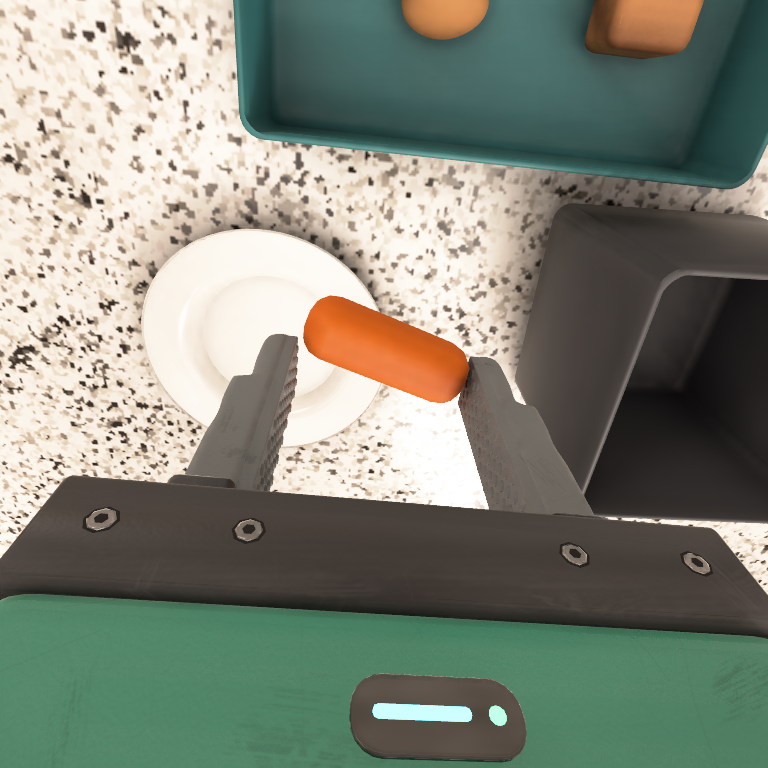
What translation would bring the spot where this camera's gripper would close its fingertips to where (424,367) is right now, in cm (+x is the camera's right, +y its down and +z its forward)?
(1.4, -0.1, -1.7)

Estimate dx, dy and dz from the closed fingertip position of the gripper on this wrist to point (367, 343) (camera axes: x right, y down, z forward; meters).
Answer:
(-0.004, -0.008, -0.021)

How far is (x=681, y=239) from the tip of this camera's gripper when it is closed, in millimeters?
157

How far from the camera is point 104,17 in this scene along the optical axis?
238 millimetres

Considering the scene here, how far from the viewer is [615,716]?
54 mm

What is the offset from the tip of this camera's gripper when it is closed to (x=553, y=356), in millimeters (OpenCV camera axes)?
(99, -11, 109)

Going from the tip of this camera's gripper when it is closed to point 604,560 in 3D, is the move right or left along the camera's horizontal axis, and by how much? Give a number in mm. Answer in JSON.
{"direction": "right", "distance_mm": 36}

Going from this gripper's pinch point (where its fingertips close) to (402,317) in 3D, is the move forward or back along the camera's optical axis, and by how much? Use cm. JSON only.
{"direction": "forward", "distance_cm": 15.9}

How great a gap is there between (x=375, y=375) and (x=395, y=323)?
1.8cm

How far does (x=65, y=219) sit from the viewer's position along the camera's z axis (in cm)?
28.8

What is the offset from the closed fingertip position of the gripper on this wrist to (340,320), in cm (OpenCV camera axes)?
(-1.2, -1.4, -2.3)

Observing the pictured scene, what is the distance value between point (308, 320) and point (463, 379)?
2.07 inches

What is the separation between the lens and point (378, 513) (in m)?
0.076

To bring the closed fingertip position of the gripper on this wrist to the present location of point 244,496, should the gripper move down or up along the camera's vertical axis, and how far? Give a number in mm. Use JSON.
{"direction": "down", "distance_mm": 23}

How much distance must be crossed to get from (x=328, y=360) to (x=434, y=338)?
0.115 feet

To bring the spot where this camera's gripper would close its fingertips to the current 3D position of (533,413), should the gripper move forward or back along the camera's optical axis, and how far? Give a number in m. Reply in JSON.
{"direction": "back", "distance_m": 0.031}

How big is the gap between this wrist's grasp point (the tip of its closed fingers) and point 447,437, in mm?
224

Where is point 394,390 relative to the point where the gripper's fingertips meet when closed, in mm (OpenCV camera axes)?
(9, 9, 189)

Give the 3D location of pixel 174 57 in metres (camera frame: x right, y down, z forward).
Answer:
(-0.109, -0.170, 0.247)

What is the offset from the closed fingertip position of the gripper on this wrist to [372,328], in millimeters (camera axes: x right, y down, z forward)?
(-3, -12, -21)
